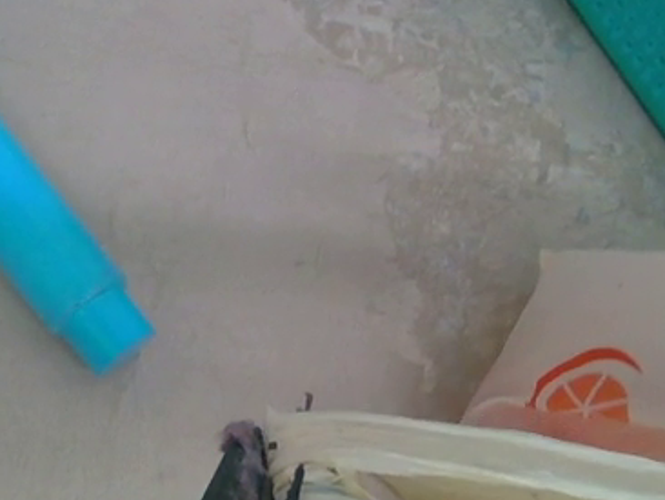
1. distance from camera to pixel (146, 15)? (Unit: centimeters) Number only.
33
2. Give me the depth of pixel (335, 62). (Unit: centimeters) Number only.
36
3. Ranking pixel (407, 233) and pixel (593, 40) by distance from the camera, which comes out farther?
pixel (593, 40)
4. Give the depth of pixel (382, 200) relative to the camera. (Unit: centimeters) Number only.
33
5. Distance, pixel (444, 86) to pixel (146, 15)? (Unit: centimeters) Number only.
16
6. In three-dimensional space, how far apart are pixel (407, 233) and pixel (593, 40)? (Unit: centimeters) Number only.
21
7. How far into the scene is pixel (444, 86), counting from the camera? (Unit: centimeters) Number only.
38
